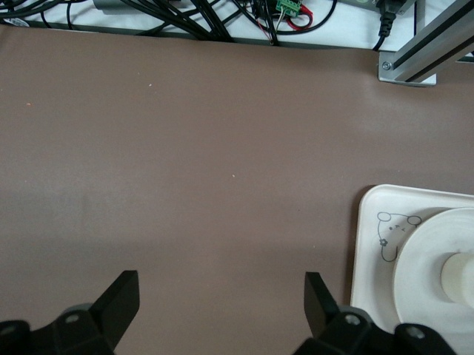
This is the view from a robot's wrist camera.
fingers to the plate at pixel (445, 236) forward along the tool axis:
8.1 inches
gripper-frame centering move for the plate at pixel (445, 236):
right: 11.0 inches; down: 1.1 inches
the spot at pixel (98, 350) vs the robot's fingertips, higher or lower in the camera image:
lower
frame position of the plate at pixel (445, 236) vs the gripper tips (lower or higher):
higher
